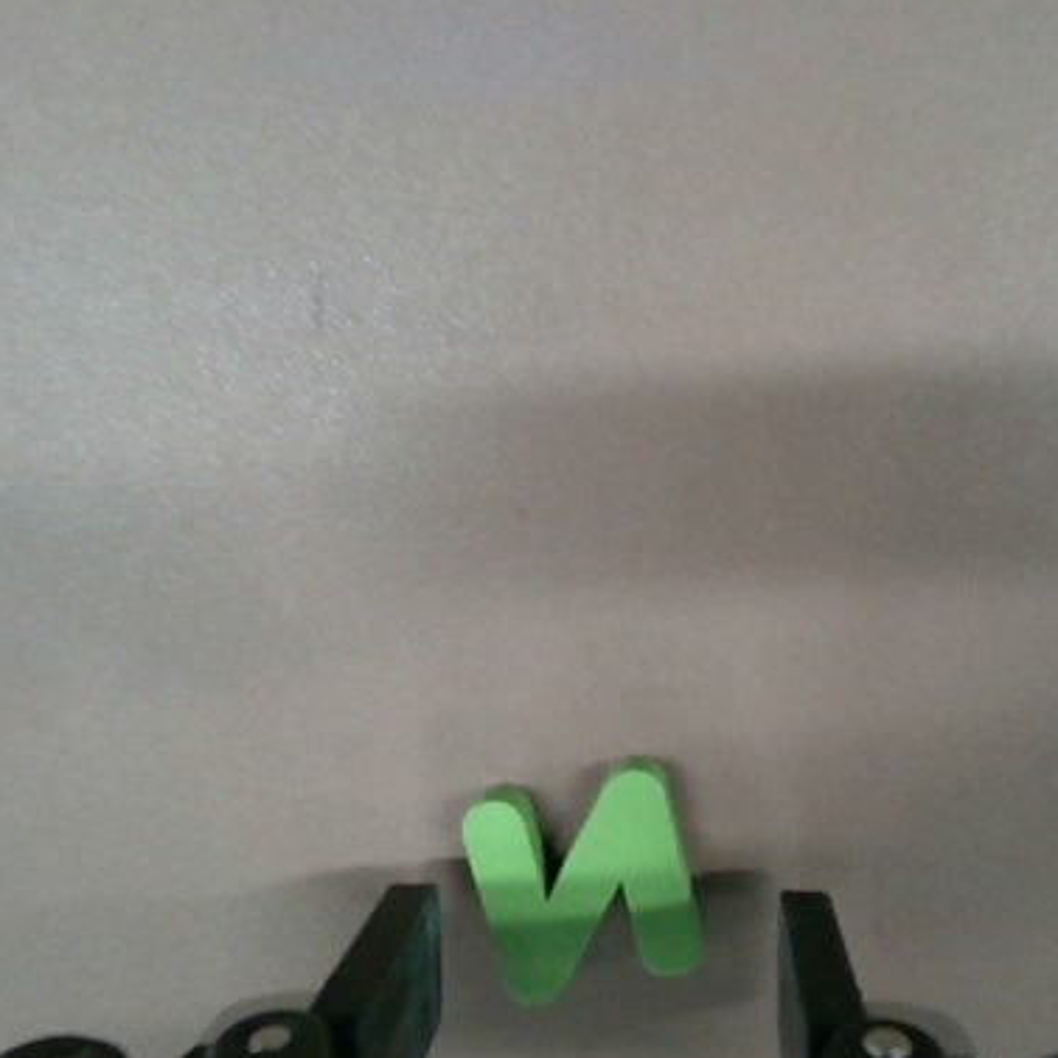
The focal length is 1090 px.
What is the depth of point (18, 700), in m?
0.158
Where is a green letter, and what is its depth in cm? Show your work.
Location: (630, 848)
Endpoints: (483, 903), (686, 860)
Apparent span = √((686 − 483)² + (903 − 860)²) = 208 px
Actual span ≈ 3.0 cm
Distance = focal length × actual span ÷ apparent span = 1090 × 3.0 ÷ 208 = 15.7 cm
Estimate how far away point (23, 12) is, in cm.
14.4
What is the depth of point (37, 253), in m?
0.149
